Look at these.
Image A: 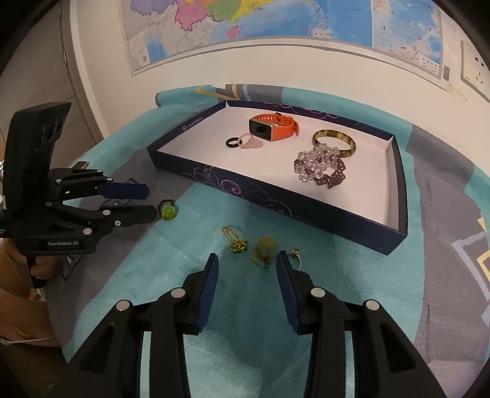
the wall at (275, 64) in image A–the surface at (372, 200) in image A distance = 31 centimetres
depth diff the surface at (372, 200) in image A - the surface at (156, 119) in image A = -22 centimetres
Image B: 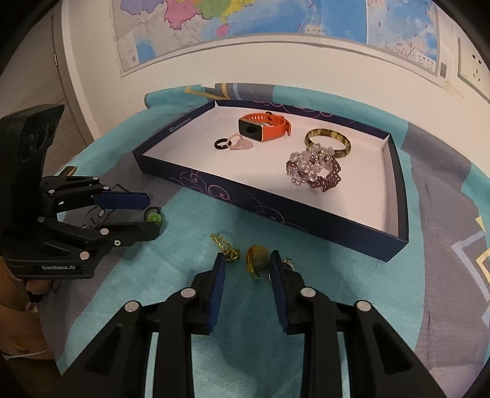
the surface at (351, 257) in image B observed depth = 12 centimetres
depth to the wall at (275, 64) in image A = 28 centimetres
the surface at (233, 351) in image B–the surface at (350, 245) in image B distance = 11 centimetres
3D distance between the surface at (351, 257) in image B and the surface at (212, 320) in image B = 11 centimetres
